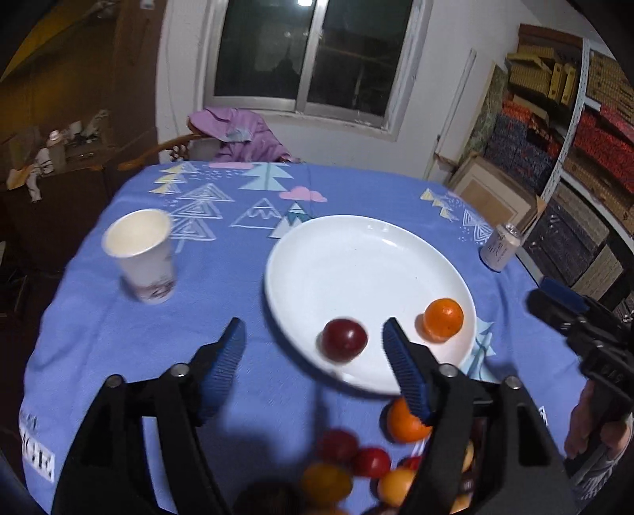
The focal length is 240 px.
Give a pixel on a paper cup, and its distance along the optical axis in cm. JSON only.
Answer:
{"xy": [141, 256], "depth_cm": 17.2}

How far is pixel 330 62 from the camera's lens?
102.0cm

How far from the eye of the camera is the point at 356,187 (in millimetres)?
500

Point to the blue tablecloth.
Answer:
[99,333]

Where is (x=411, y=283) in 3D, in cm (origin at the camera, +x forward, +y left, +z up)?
(31.1, -13.2, -3.0)

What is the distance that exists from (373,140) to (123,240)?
1391 mm

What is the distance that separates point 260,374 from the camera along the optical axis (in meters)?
0.199

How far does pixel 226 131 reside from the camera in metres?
0.876

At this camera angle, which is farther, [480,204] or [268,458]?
[480,204]

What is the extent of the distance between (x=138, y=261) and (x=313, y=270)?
0.635ft

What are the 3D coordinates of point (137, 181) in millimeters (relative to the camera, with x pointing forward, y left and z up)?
(388, 363, 165)

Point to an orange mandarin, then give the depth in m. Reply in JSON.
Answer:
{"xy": [443, 319], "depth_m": 0.222}

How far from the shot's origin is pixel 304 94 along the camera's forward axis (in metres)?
1.125

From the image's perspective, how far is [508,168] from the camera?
106.1cm

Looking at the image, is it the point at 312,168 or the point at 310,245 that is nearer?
the point at 310,245

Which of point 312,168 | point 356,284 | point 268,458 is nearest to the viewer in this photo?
point 268,458

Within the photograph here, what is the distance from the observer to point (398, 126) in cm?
122.6

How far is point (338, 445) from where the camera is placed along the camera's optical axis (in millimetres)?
141

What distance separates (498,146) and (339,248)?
158.7 cm

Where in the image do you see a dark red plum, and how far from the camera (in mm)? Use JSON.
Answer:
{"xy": [343, 339], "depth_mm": 194}

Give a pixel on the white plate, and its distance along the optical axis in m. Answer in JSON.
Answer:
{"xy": [357, 254], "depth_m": 0.332}

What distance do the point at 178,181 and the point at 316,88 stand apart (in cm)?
111.8
